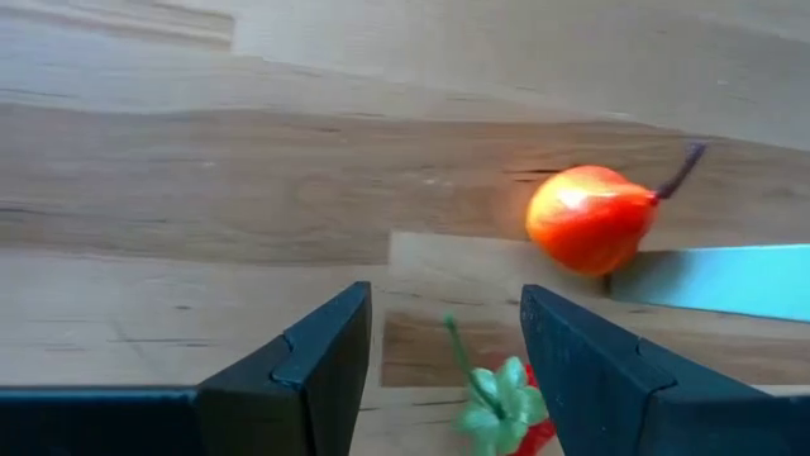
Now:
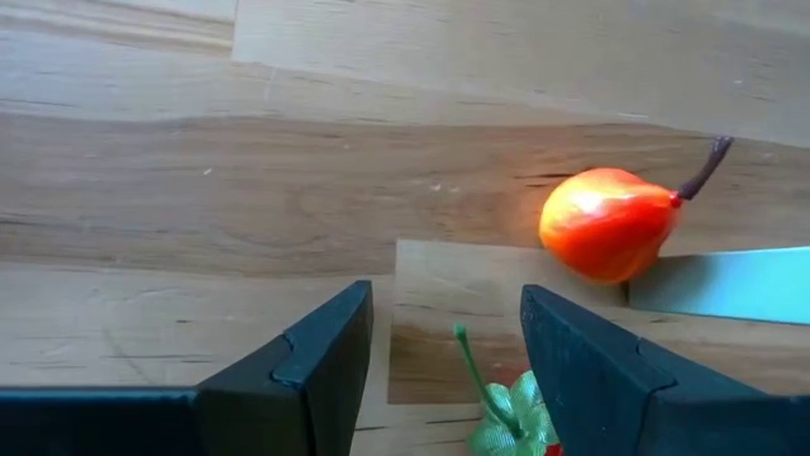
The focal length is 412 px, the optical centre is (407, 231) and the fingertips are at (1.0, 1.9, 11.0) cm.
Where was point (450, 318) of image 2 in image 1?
[439, 306]
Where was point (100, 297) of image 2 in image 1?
[104, 283]
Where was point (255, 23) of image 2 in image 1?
[254, 19]
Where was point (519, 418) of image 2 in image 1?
[503, 400]
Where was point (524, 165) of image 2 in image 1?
[514, 160]
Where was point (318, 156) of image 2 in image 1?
[315, 149]
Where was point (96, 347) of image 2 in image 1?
[103, 332]
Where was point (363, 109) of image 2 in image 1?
[360, 104]
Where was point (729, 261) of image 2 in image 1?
[704, 257]
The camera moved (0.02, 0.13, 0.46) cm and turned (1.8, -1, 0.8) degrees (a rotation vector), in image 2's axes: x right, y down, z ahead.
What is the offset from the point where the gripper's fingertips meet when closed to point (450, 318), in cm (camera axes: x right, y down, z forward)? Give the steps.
Match in image 1: (439, 306)
Lens distortion: small
Without the rotation = (439, 306) rotated by (-1.8, 1, -0.8) degrees = (448, 319)
Parallax in x = 448 - 450 = -2 px, too small to triangulate
Depth by eye ~ 11.3 cm
Right of the camera = (x - centre x) * depth / focal length = (450 - 407) * 11.3 / 412 = 1.2 cm
Down from the camera = (y - centre y) * depth / focal length = (318 - 231) * 11.3 / 412 = 2.4 cm
Offset = (right, down, depth) - fingertips = (1.2, 2.4, 11.3) - (1.0, 1.9, 11.0) = (0.2, 0.5, 0.3) cm
Would the fingertips close on that exact spot? yes
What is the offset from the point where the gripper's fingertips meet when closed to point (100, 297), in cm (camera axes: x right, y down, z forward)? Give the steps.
Match in image 1: (104, 283)
Lens distortion: small
Without the rotation = (104, 283) rotated by (-1.8, 1, -0.8) degrees = (114, 300)
Parallax in x = 114 - 100 = 14 px
Pixels from centre = 114 - 407 = -293 px
Depth = (focal length * move right - pixels from centre * move ahead) / parallax = (412 * 0.02 - (-293) * 0.46) / 14 = (8.24 - (-134.78)) / 14 = 143.02 / 14 = 10.2 cm
Right of the camera = (x - centre x) * depth / focal length = (100 - 407) * 10.2 / 412 = -7.6 cm
Down from the camera = (y - centre y) * depth / focal length = (297 - 231) * 10.2 / 412 = 1.6 cm
Offset = (right, down, depth) - fingertips = (-7.6, 1.6, 10.2) - (1.0, 1.9, 11.0) = (-8.6, -0.3, -0.8) cm
Would the fingertips close on that exact spot? no
